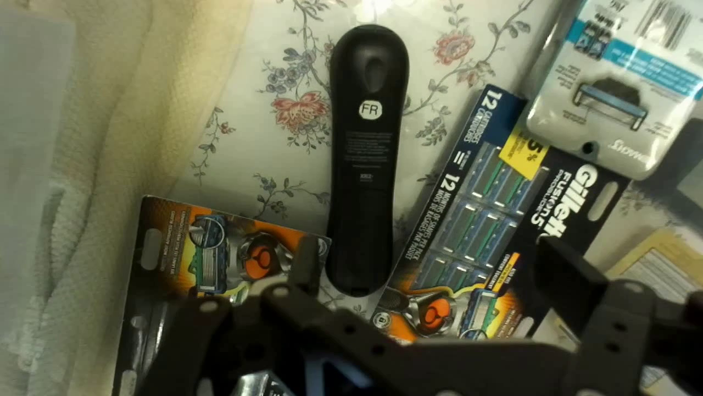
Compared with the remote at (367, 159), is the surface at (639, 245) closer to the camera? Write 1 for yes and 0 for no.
0
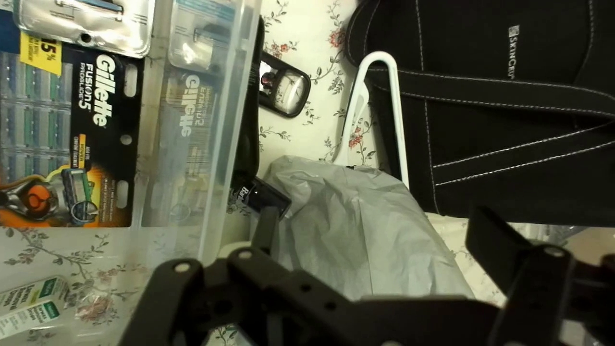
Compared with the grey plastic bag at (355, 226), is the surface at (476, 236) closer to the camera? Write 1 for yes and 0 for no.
1
